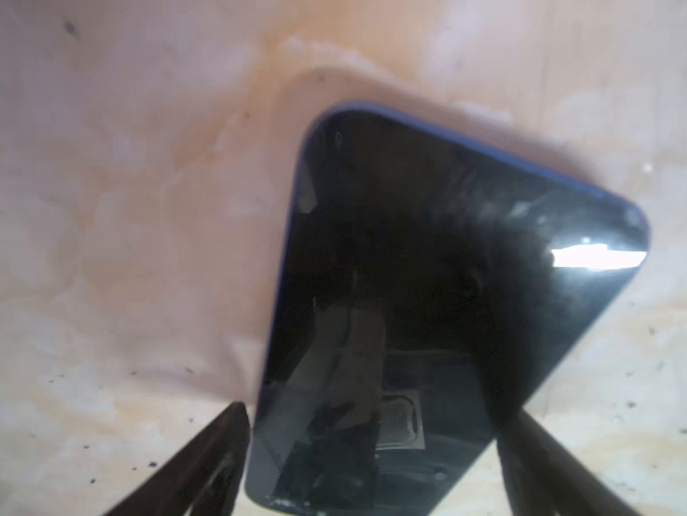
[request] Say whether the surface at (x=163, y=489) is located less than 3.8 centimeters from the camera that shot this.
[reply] No
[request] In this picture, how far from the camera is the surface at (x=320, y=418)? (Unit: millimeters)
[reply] 92 millimeters
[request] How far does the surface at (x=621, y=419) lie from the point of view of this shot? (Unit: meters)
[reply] 0.084 meters
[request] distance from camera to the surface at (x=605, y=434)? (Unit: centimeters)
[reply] 8.8 centimeters
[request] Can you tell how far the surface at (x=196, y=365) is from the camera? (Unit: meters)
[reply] 0.102 meters
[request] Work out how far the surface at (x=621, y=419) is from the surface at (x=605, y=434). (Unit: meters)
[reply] 0.008 meters
